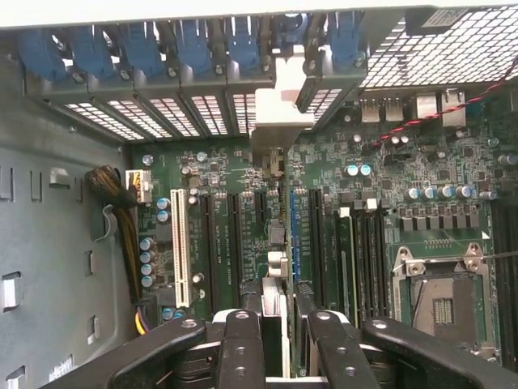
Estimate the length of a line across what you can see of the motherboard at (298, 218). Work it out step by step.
Actual size ~ 27.7 cm
Opposite edges: (138, 209), (493, 229)
Size in pixels = sqrt((493 - 138)**2 + (229 - 209)**2) = 356 px
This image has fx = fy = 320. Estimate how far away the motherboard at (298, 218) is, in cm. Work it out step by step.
Distance = focal length * actual size / size in pixels = 320 * 27.7 / 356 = 24.9 cm
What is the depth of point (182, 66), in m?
0.136
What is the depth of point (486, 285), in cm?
24.5
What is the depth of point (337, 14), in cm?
12.1
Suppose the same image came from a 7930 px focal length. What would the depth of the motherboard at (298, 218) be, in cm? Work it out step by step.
Distance = focal length * actual size / size in pixels = 7930 * 27.7 / 356 = 617.0 cm
